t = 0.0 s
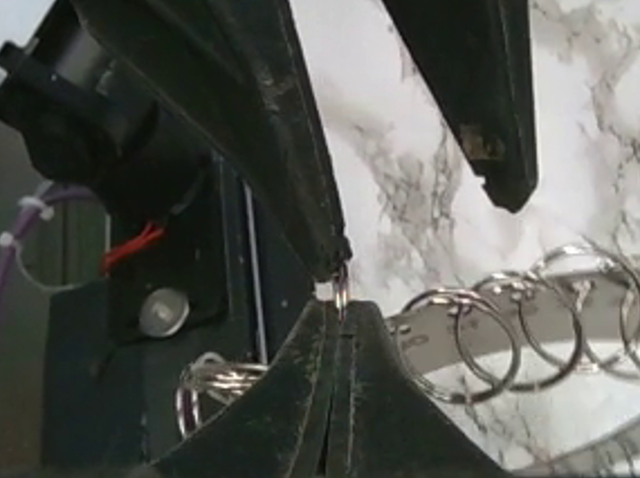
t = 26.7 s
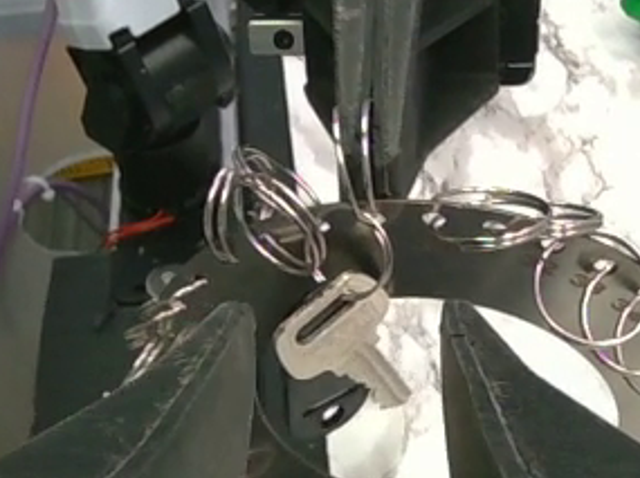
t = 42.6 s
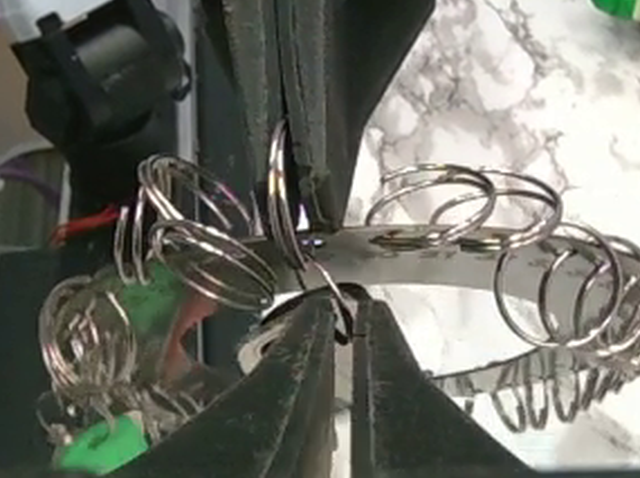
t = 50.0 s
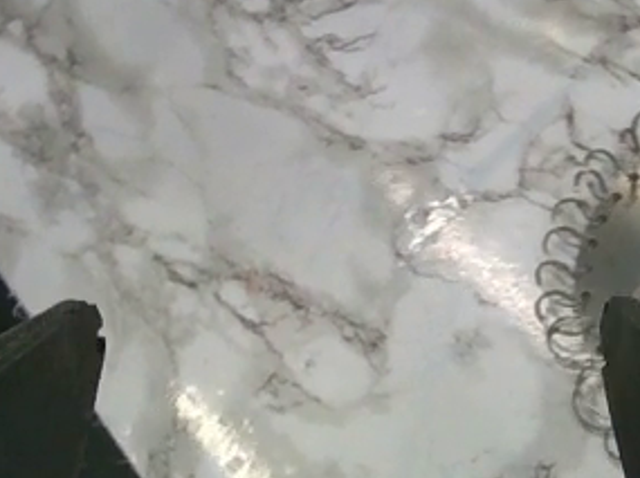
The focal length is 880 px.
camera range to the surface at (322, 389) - 37.4 centimetres.
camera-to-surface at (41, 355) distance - 12.7 centimetres.
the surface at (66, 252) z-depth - 45.1 centimetres.
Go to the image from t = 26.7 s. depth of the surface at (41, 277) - 58.1 centimetres.
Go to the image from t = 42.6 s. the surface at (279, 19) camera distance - 13.7 centimetres.
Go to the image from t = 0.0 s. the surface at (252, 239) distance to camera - 50.9 centimetres.
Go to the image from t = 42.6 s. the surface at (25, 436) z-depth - 49.0 centimetres.
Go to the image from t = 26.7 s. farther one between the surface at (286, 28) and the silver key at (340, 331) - The surface at (286, 28).
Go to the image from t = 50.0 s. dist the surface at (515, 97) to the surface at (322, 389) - 15.4 centimetres.
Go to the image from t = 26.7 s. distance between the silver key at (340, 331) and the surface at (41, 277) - 44.6 centimetres.
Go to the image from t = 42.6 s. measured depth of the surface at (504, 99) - 64.4 centimetres.
